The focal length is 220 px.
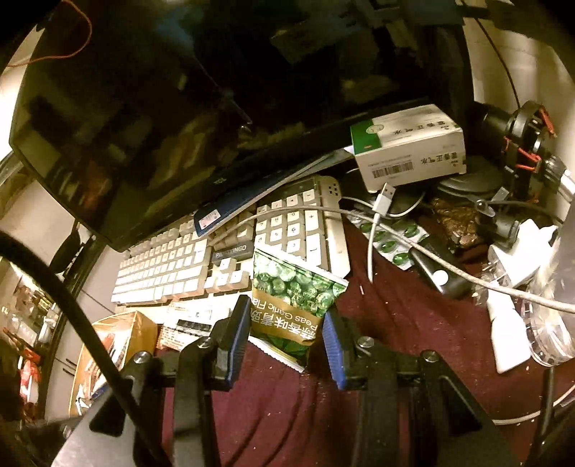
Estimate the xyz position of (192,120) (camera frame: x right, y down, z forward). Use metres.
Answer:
(-0.106, -0.139, 0.212)

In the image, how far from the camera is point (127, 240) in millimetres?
370

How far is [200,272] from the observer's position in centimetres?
22.9

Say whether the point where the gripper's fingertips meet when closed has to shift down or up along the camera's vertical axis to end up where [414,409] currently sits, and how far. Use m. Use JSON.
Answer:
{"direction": "down", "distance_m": 0.023}

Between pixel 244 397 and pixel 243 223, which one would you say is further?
pixel 243 223

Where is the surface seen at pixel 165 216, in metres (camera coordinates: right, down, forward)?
(-0.193, -0.041, 0.321)

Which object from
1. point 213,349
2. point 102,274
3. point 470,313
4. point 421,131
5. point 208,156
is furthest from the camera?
point 102,274

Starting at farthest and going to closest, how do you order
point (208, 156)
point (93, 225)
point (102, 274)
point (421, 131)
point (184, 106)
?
1. point (102, 274)
2. point (93, 225)
3. point (208, 156)
4. point (184, 106)
5. point (421, 131)

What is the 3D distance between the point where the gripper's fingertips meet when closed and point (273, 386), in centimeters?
7.0

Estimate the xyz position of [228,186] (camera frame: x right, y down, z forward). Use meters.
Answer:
(-0.073, -0.071, 0.275)

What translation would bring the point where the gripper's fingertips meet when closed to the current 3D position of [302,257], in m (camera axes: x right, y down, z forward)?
(0.013, -0.024, 0.053)

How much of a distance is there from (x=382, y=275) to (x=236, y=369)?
0.405 ft

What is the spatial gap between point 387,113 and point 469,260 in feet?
0.506

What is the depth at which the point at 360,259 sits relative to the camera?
0.172 metres

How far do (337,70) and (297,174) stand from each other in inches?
4.80

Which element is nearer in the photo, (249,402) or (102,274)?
(249,402)

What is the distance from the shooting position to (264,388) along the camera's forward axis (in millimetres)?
139

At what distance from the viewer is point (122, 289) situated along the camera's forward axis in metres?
0.313

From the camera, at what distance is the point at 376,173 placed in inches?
6.37

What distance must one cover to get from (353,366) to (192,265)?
221mm

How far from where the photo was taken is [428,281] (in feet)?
0.420

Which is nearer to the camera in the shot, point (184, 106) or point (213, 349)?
point (213, 349)

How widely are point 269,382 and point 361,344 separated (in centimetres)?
9.9

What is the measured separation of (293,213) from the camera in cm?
21.0

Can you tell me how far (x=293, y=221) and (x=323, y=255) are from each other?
48 mm

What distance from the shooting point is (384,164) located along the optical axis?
154mm

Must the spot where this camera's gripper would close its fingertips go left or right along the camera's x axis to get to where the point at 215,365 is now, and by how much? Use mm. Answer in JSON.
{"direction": "left", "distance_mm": 27}
